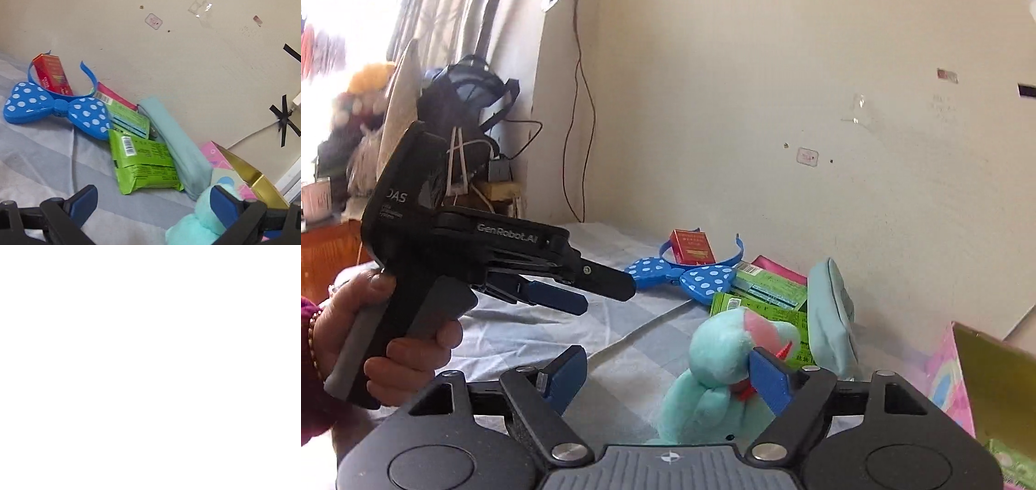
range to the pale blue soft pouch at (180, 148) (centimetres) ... 33.0
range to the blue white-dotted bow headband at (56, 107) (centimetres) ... 27.1
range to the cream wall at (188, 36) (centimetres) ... 44.0
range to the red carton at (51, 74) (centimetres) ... 31.7
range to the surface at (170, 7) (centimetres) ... 40.5
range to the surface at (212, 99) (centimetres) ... 52.1
